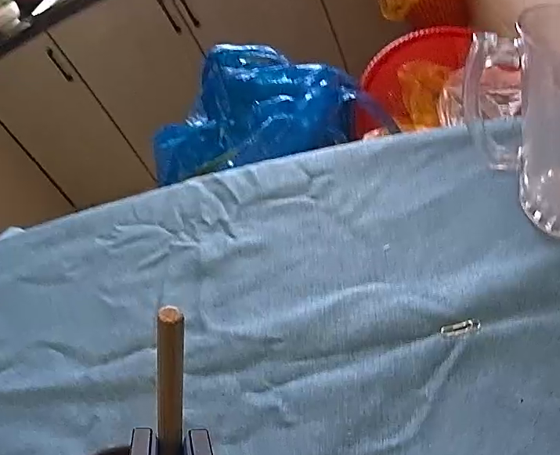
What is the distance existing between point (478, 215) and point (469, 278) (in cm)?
6.2

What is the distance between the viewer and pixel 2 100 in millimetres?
1345

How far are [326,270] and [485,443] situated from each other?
0.175 m

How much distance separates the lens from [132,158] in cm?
158.2

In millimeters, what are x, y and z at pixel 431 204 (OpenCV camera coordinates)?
(125, -23, 381)

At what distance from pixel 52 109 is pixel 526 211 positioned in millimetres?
1436

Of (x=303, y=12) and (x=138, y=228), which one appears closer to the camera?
(x=138, y=228)

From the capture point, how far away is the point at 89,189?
168.0 centimetres

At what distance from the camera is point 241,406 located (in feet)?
1.012

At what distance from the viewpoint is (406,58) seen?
0.766m

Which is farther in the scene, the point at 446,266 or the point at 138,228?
the point at 138,228

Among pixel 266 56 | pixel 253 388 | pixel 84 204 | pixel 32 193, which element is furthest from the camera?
pixel 84 204

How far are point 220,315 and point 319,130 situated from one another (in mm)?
348

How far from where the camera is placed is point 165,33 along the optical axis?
125.1 centimetres

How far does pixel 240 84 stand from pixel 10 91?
0.975 m

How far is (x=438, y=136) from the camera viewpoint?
431 mm

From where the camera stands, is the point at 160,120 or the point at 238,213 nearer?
the point at 238,213

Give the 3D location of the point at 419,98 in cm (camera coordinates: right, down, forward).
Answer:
(23.7, -21.7, 75.8)

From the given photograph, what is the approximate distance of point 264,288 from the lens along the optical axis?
372 millimetres

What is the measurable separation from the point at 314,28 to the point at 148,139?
0.648 metres

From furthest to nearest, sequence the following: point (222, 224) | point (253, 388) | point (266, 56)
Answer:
point (266, 56), point (222, 224), point (253, 388)

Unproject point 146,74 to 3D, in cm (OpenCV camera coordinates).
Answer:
(-37.1, -46.6, 134.3)

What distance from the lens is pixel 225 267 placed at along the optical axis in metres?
0.397
